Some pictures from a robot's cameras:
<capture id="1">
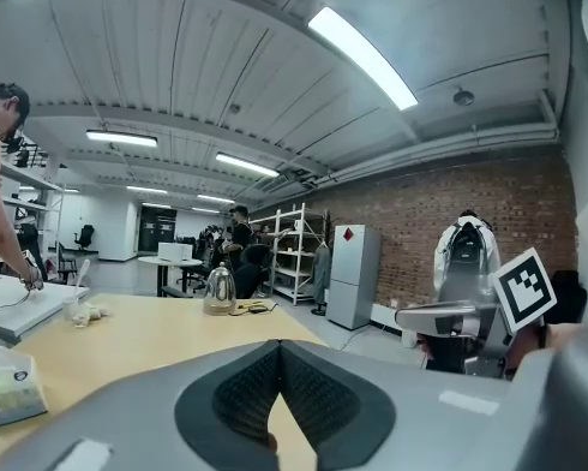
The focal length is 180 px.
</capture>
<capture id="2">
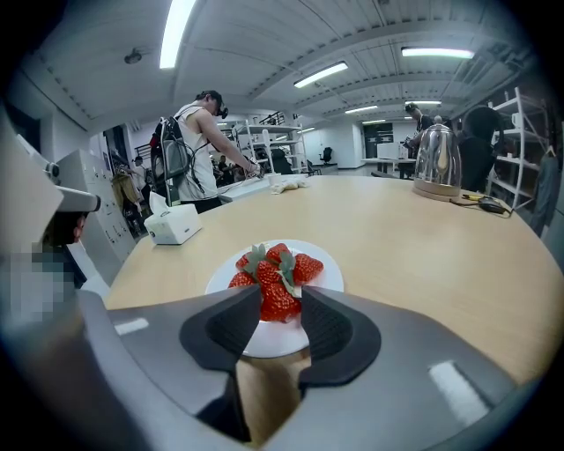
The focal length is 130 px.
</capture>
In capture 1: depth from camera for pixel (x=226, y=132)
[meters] 2.52m
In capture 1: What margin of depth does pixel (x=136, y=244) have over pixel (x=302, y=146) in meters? 1.27m
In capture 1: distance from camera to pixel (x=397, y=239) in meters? 2.60m
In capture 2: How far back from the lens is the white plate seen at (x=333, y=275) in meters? 0.13m
